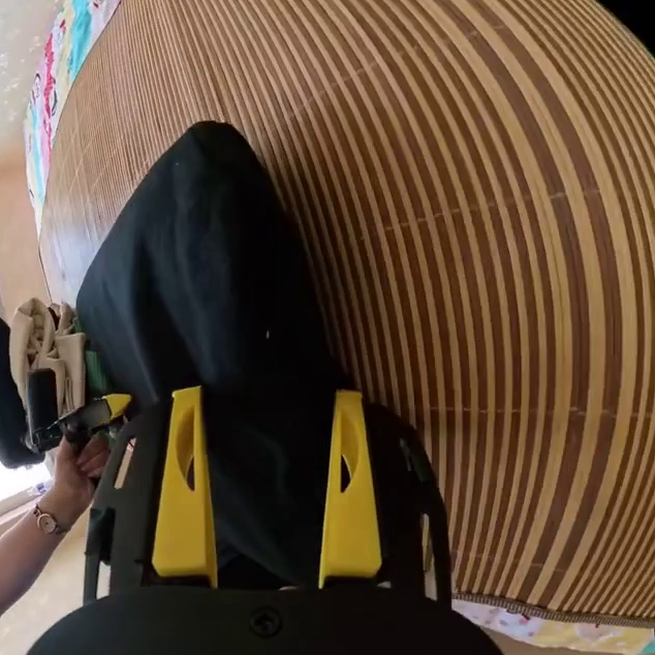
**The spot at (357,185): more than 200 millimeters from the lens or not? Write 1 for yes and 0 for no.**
0

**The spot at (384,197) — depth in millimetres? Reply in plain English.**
Around 149 millimeters.

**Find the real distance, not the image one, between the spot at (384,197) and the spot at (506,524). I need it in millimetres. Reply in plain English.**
approx 195 millimeters

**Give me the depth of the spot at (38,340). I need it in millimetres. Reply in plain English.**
Roughly 448 millimeters.

